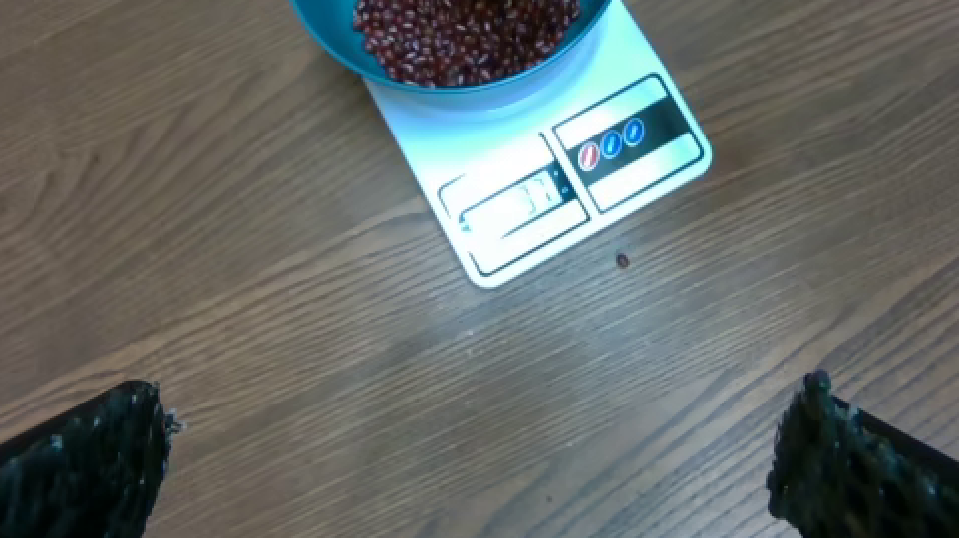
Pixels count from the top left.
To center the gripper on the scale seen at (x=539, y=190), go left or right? From what I can see, right.
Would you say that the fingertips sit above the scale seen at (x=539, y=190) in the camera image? No.
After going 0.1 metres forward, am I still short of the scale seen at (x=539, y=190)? Yes.
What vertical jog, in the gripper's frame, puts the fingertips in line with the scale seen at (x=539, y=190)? Shift 0.086 metres down.
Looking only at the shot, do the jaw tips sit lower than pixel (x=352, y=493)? No.
